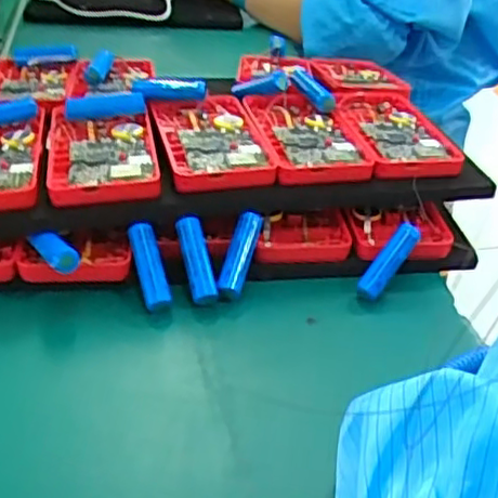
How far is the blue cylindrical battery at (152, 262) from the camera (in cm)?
40.6
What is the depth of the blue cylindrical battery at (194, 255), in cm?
41.2
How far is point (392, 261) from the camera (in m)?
0.43
